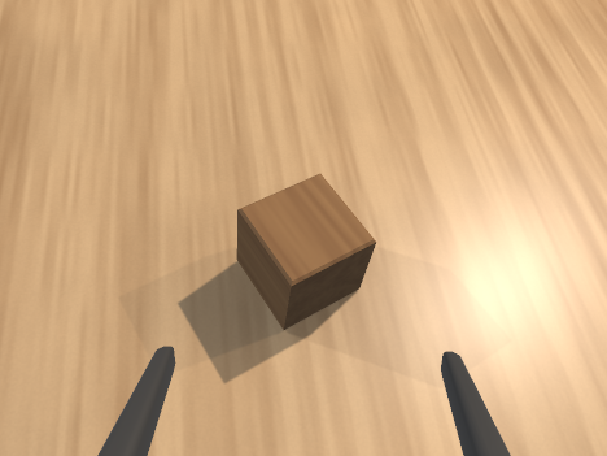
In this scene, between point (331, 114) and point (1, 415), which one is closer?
point (1, 415)

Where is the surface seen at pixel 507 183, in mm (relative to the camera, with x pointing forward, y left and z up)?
(207, -73, 16)

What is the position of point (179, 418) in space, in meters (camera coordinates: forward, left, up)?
(0.149, 0.032, -0.049)

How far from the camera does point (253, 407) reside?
0.15 meters

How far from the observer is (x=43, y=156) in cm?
19.3

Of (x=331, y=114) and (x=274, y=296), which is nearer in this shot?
(x=274, y=296)

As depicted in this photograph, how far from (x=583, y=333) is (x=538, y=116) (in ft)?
0.31

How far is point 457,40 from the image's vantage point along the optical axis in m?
0.25

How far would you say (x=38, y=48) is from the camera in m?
0.22

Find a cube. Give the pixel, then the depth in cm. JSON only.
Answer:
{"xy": [302, 250], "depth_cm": 15.0}

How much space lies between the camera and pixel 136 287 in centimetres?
16.9

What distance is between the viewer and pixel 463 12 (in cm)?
26.5

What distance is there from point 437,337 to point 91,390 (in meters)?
0.10

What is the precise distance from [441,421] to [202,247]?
0.09 metres

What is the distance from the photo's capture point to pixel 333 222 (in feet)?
0.51

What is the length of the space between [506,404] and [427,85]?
0.13 metres

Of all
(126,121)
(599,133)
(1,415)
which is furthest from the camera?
(599,133)

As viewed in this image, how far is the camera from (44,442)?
143 mm
